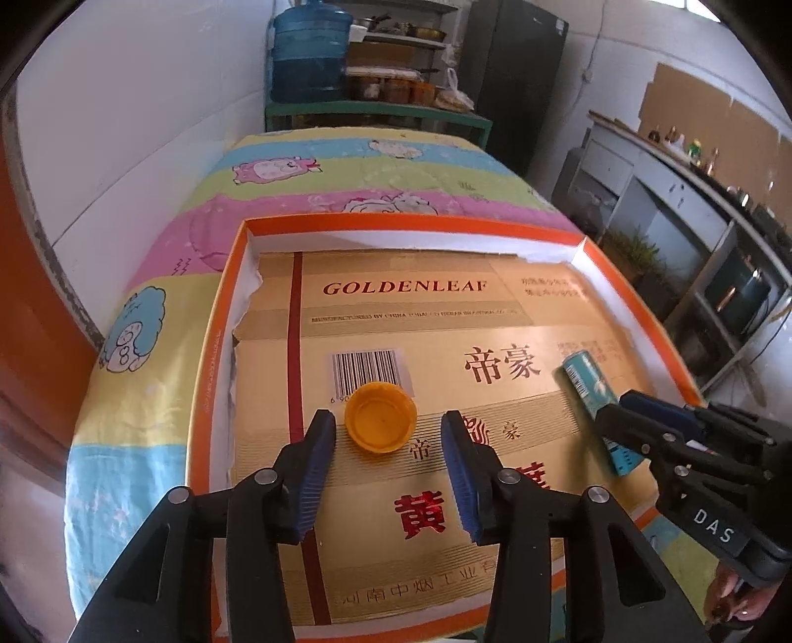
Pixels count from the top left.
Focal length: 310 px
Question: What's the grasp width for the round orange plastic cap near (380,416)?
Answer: I'd put it at 3.0 cm.

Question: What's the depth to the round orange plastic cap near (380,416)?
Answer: Close to 12.8 cm.

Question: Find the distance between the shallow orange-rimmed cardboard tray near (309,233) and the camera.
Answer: Estimated at 19.8 cm.

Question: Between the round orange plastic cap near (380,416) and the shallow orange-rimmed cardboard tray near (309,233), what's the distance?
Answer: They're about 13.8 cm apart.

